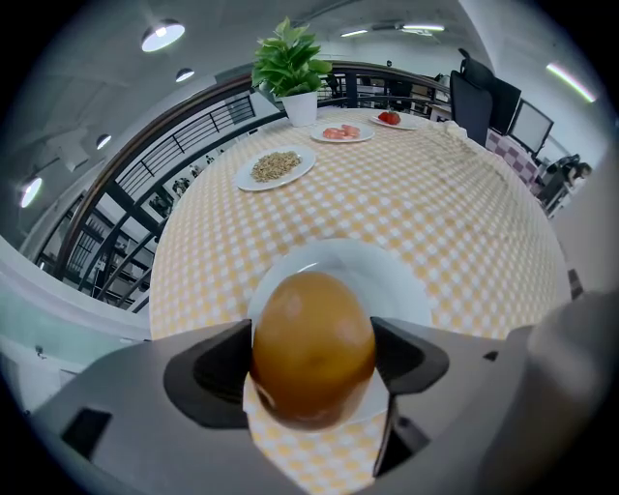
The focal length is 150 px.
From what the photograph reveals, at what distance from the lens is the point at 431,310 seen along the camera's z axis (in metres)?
0.10

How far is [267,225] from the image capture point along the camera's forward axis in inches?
7.16

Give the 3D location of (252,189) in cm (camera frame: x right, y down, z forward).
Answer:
(-9.3, -9.9, 22.1)

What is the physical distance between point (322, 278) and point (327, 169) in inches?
7.96

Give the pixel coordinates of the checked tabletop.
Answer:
[475, 221]

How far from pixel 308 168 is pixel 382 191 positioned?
12.6 cm

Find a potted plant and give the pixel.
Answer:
(290, 67)

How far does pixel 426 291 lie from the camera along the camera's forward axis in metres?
0.11

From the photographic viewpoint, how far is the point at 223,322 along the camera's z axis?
0.13 m

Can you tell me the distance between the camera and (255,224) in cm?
18.6

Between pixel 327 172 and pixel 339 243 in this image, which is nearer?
pixel 339 243

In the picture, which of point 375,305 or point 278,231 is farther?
point 278,231

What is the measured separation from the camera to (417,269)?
12.2 centimetres

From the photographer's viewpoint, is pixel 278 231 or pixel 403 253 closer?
pixel 403 253

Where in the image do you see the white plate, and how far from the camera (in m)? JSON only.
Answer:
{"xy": [401, 285], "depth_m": 0.113}

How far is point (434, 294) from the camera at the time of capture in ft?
0.35

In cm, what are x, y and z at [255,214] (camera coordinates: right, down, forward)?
(-7.6, -5.1, 19.7)

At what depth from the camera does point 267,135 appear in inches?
15.17

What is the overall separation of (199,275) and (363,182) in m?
0.26

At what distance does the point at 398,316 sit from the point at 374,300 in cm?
2.5
